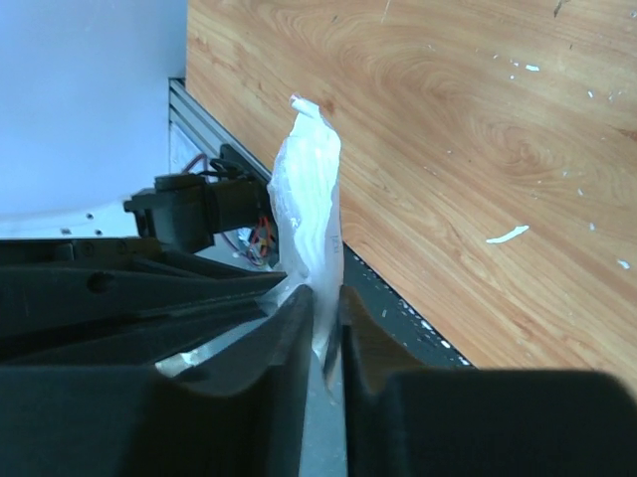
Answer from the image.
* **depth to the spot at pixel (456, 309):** 33.4cm.
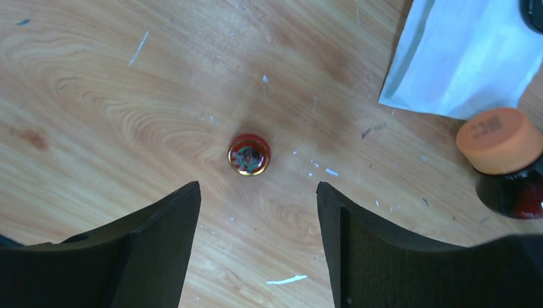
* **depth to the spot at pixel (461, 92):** 13.8cm.
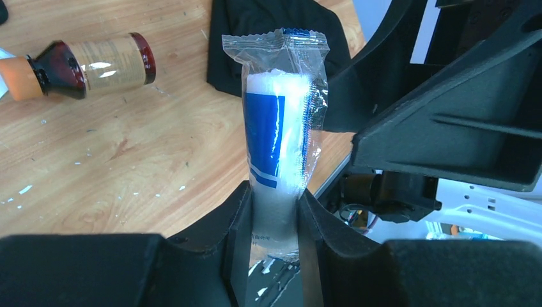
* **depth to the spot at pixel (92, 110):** 24.1cm.
